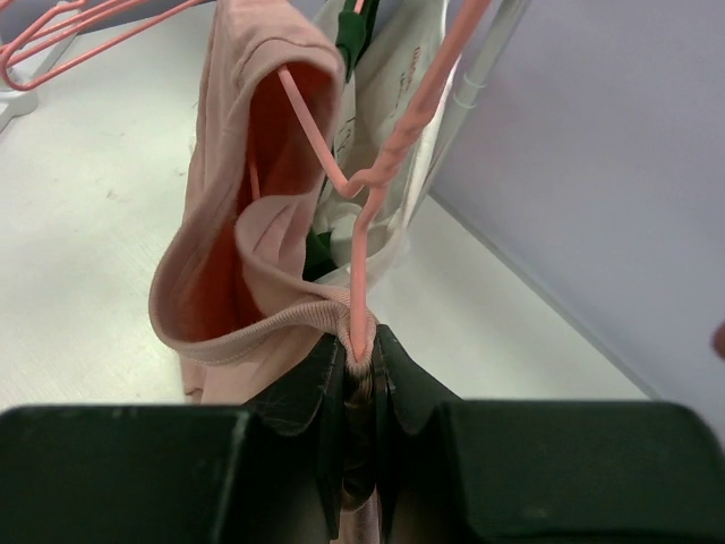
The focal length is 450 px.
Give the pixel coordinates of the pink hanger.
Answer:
(359, 255)

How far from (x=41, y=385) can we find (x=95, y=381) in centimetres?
4.6

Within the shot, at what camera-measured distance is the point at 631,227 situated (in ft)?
1.841

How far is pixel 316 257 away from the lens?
1.271 ft

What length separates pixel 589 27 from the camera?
0.480 metres

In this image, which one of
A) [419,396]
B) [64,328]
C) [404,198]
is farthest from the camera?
[64,328]

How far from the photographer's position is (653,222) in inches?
21.33

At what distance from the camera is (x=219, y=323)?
0.189 m

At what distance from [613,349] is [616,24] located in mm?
442

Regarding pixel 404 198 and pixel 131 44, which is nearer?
pixel 404 198

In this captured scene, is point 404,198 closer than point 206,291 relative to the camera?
No

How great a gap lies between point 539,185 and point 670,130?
0.163 metres

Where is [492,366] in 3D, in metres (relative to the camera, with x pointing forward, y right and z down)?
(0.585, 0.176, 0.127)

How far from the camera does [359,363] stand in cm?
11.7

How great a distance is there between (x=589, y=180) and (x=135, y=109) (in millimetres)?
618

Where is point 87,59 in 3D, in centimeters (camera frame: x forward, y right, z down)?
(61.7, -37.9, -29.5)

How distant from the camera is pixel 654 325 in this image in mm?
610

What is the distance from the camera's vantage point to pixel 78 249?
495mm
